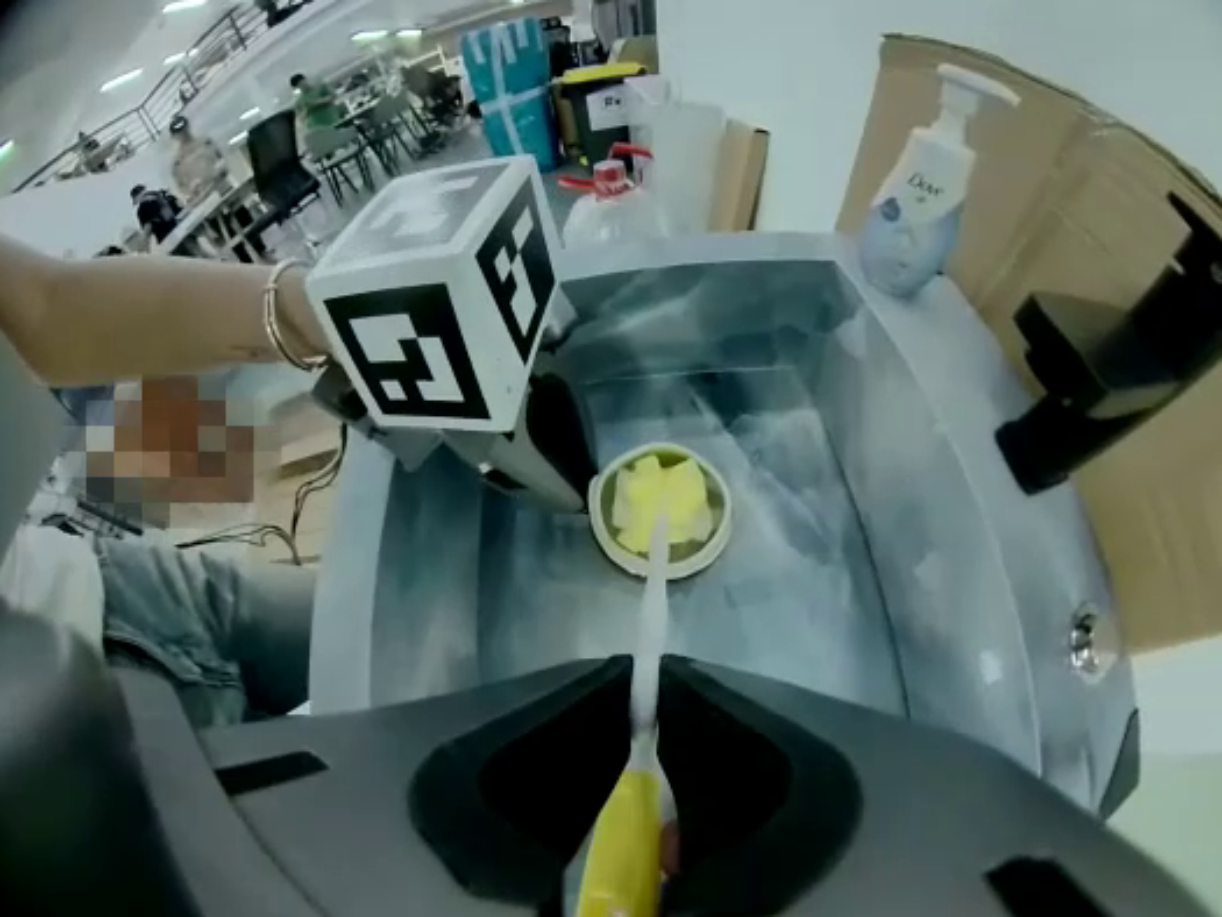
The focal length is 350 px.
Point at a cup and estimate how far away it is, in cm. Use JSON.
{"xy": [708, 550], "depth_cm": 21.8}
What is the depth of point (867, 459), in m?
0.27
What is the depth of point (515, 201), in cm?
9.4
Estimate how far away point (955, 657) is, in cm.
17.3
